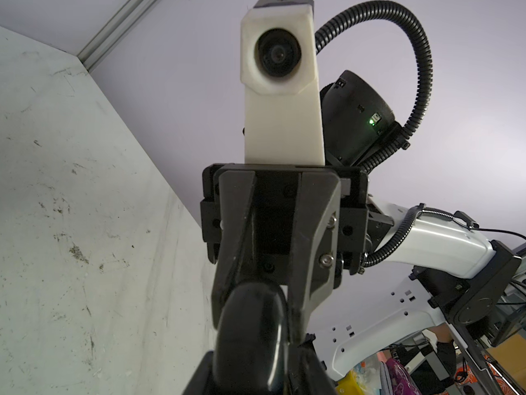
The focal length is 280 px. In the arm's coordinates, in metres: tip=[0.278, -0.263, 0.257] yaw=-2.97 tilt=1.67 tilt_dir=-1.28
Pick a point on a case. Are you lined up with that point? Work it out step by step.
Case: at (251, 351)
Where the gripper would land if it went straight down: below the image
Error right in the image: about -0.018 m
Error up in the image: about -0.013 m, after correcting for the viewing angle (in raw pixels, the point is above the landing spot)
Image right, in the arm's axes = (cos(yaw), sin(yaw)) = (cos(-2.97), sin(-2.97)) = (-0.985, -0.171)
Image up, in the arm's axes = (-sin(yaw), cos(yaw)) = (0.171, -0.985)
Move = error right * image right + error up * image up = -0.018 * (-0.985, -0.171) + (-0.013) * (0.171, -0.985) = (0.016, 0.016) m
New position = tip + move = (0.278, -0.263) + (0.016, 0.016) = (0.294, -0.247) m
Distance to move = sqrt(0.016^2 + 0.016^2) = 0.023 m
Lined up (within 0.02 m)? 0.023 >= 0.02, so no
